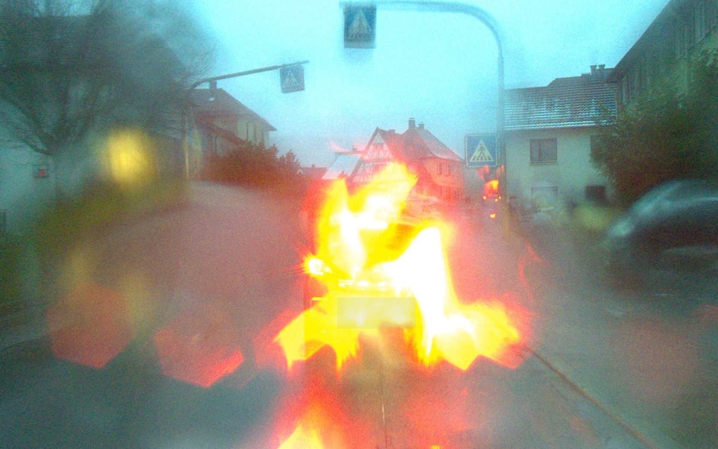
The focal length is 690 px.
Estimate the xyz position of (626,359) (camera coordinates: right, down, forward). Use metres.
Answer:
(2.69, 1.29, 6.92)

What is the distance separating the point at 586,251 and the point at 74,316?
1622 centimetres

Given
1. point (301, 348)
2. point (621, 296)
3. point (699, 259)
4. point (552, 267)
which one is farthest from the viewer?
point (552, 267)

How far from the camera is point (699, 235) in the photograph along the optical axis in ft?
39.3

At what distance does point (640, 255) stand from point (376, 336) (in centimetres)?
696

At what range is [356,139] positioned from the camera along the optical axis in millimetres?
7085

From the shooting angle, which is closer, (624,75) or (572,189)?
(624,75)

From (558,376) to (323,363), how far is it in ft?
7.73

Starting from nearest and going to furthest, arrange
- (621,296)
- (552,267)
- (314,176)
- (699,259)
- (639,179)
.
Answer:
1. (621,296)
2. (699,259)
3. (552,267)
4. (639,179)
5. (314,176)

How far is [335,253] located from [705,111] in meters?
14.0

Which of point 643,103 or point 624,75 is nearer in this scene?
point 643,103

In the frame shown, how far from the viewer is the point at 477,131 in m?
17.0

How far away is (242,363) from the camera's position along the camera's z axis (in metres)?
6.99

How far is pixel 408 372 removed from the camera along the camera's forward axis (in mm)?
6885

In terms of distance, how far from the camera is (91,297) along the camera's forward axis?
11592 millimetres

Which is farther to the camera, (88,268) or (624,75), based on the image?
(624,75)

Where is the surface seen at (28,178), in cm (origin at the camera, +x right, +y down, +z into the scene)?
(-1404, -189, 2930)

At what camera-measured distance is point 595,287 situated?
12.3 meters

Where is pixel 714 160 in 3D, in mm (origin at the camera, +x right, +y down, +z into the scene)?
(9506, -1634, 18312)

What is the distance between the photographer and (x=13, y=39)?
13.9 m

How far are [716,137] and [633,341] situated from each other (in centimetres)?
1493

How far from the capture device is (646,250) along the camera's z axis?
1204 cm

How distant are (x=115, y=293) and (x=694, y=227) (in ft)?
33.8
